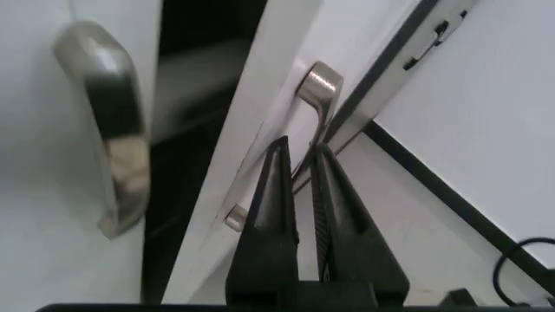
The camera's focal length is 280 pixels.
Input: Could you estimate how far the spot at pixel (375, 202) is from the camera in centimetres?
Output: 93.9
